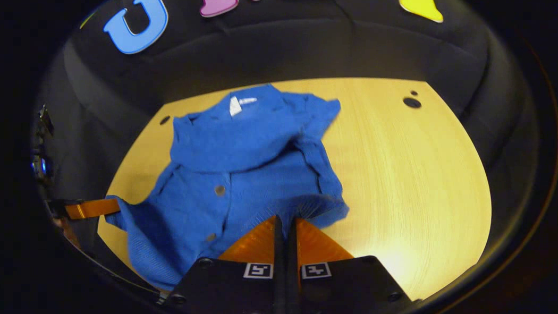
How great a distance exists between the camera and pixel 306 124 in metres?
0.310

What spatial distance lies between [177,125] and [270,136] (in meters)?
0.261

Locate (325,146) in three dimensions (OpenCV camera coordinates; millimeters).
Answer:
(91, -22, 325)

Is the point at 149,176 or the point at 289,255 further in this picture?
the point at 149,176

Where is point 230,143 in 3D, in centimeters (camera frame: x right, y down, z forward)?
(-10.7, -3.4, 36.4)

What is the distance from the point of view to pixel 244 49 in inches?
15.62

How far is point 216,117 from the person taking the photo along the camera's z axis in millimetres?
455

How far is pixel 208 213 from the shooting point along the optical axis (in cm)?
27.2

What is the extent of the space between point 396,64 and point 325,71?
0.243 meters

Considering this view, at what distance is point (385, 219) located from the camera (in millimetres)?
213

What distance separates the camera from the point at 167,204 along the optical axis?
29.9 cm

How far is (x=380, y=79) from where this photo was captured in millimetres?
425

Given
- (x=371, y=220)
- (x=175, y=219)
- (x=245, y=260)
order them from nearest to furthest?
(x=245, y=260) < (x=371, y=220) < (x=175, y=219)

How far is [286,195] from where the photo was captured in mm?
271

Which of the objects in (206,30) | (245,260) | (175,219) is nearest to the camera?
(245,260)

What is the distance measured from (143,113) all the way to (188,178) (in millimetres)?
728

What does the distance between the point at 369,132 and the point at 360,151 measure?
0.201ft

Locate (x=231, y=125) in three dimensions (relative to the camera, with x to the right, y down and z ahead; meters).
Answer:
(-0.120, -0.089, 0.411)

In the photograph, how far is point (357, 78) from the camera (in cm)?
44.9

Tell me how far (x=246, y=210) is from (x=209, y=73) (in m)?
0.518

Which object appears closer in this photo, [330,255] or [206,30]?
[330,255]

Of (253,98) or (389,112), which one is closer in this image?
(389,112)

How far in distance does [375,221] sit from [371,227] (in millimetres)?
13
